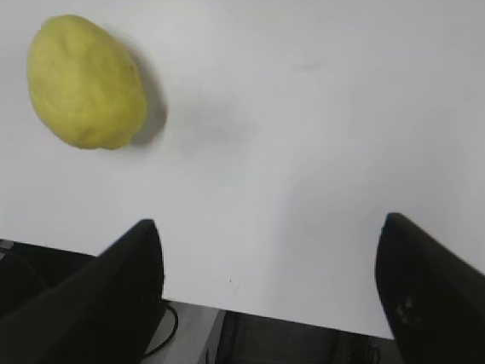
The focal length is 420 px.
[request] which direction should the robot hand go, and how much, to face the yellow lemon-like fruit straight on
[reply] Left 9.2 cm, up 2.3 cm
[request] Going 30 cm along the direction the fingers point: short of the yellow lemon-like fruit still? Reply YES or NO.
[reply] NO
